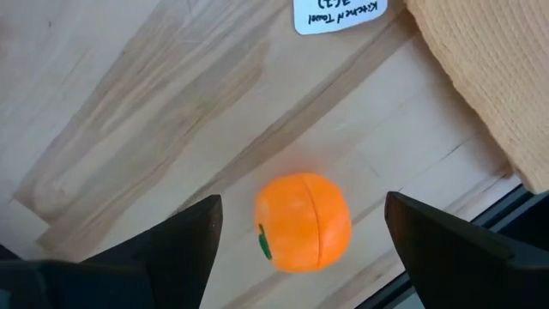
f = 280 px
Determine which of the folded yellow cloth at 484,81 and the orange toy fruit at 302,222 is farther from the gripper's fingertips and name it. The folded yellow cloth
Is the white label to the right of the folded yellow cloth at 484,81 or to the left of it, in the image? Left
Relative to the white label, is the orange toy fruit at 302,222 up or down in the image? Down
